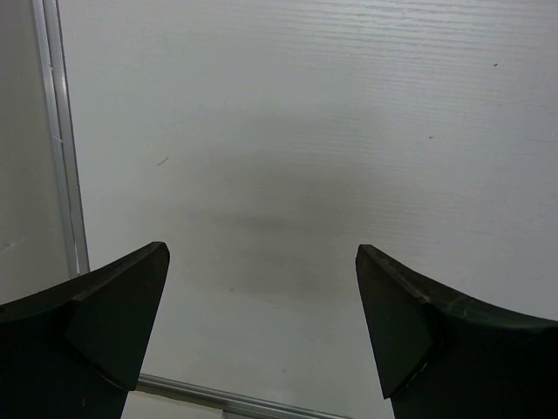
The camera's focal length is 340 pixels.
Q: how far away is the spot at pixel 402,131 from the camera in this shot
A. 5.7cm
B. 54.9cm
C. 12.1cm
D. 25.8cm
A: D
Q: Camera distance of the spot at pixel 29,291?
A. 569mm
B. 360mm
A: B
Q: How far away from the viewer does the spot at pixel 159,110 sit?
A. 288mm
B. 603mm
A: A
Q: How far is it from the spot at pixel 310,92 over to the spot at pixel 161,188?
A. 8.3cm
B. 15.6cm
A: B
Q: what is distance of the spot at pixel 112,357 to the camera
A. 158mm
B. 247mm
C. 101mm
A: C
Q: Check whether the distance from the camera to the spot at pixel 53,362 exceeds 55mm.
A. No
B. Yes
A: B
